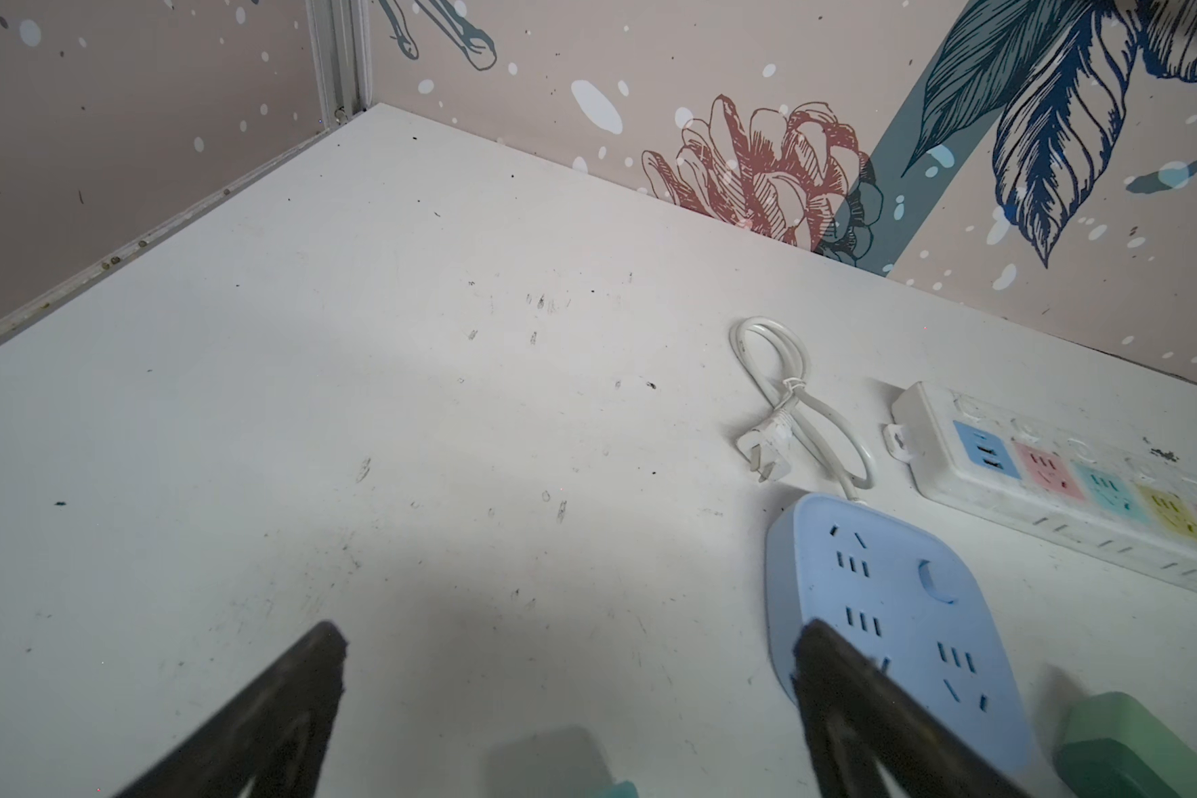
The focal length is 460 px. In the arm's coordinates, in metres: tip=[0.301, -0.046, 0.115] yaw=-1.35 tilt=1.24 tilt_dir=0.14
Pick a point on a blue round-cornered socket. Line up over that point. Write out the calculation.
Blue round-cornered socket: at (864, 573)
Going straight down, the gripper lands at: (495, 735)
Error right in the image: about 0.163 m
Error up in the image: about 0.058 m
Image right, in the arm's axes = (cos(yaw), sin(yaw)) = (cos(-1.35), sin(-1.35)) = (0.219, -0.976)
Image up, in the arm's axes = (-sin(yaw), cos(yaw)) = (0.976, 0.219)
Move = error right * image right + error up * image up = 0.163 * (0.219, -0.976) + 0.058 * (0.976, 0.219) = (0.092, -0.146) m
New position = tip + move = (0.301, -0.046) + (0.092, -0.146) = (0.393, -0.192) m
Distance to move = sqrt(0.092^2 + (-0.146)^2) = 0.173 m
Lined up before the move (within 0.02 m)? 0.173 >= 0.02, so no
